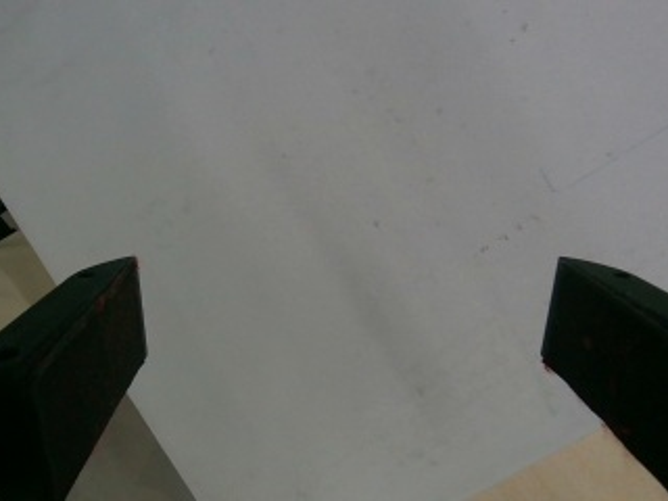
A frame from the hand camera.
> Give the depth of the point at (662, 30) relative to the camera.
0.235 m.
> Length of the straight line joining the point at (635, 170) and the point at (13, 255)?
0.451 m.
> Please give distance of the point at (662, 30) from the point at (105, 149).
0.290 m.
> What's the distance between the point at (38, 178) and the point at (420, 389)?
0.238 m.
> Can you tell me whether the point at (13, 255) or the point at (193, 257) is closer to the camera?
The point at (193, 257).
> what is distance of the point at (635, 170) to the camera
0.240 m.
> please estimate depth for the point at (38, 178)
0.237 m.
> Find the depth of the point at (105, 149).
0.237 m.
